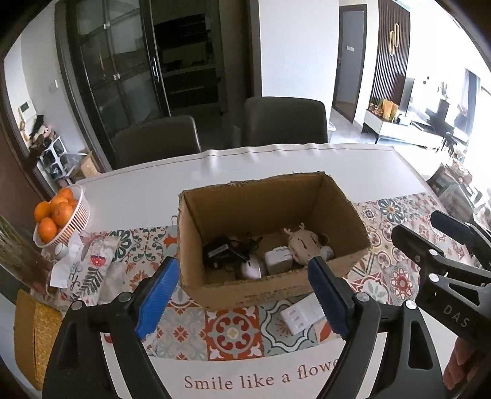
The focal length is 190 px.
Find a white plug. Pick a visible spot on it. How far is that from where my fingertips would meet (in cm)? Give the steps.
Where the fingertips would meet: at (243, 257), depth ≈ 13.1 cm
White plug: at (278, 261), depth ≈ 29.9 cm
Ahead = object depth - fingertip depth = 29.9 - 13.1 = 16.8 cm
Right of the fingertips ≈ 5.7 cm
Down from the fingertips ≈ 5.2 cm
Distance = √(ahead² + right² + down²) = √(16.8² + 5.7² + 5.2²) = 18.5 cm
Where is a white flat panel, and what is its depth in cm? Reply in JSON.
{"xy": [301, 318], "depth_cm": 26.2}
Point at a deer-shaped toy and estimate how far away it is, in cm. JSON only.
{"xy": [302, 244], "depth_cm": 31.3}
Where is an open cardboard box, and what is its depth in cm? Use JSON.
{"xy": [215, 295], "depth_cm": 20.2}
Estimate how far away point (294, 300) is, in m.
0.299
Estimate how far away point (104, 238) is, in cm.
35.3
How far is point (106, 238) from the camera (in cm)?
35.7
